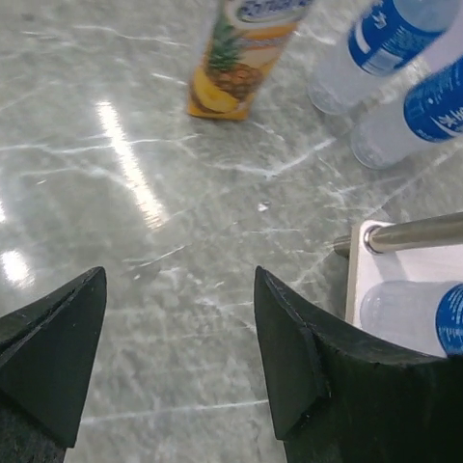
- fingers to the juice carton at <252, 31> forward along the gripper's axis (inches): 8
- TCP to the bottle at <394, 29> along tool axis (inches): 10
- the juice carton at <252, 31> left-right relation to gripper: right
